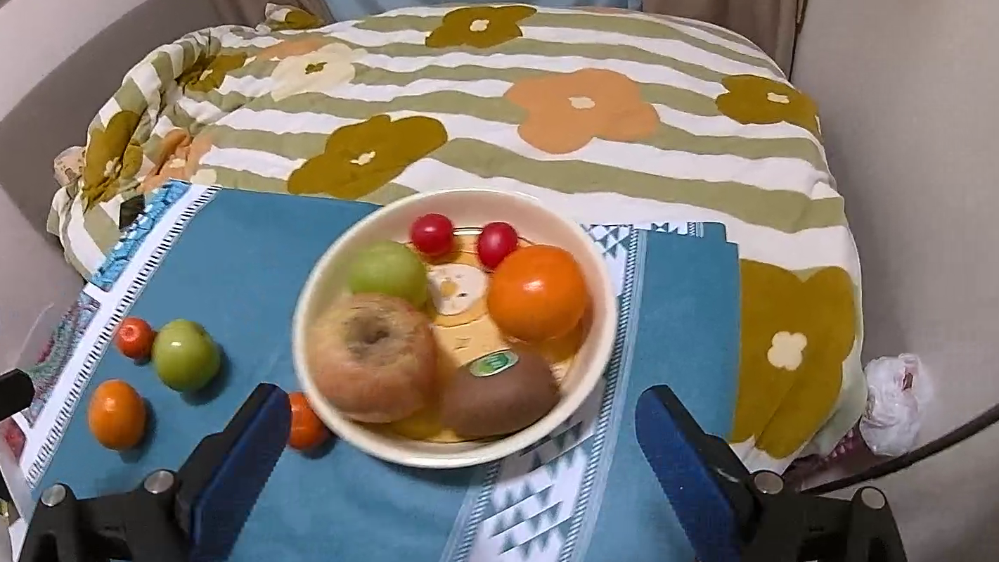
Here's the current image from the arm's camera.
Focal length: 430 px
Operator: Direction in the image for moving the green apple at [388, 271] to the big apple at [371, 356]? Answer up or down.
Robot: Down
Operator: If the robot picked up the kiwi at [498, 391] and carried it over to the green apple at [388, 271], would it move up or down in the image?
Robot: Up
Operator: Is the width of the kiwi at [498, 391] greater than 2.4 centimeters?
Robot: Yes
